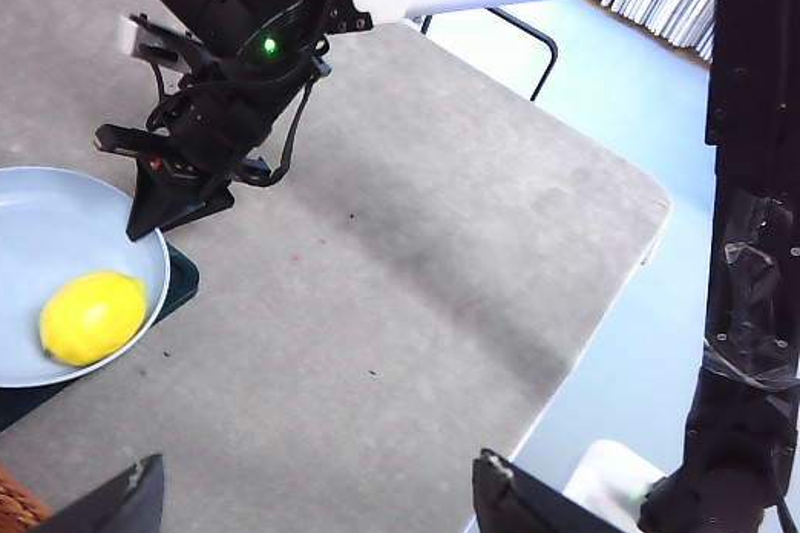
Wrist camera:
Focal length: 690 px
I'd like to know the width of the lemon at (97, 311). (Unit: inches) No need to be exact. Say it as you would aloud. Three inches.
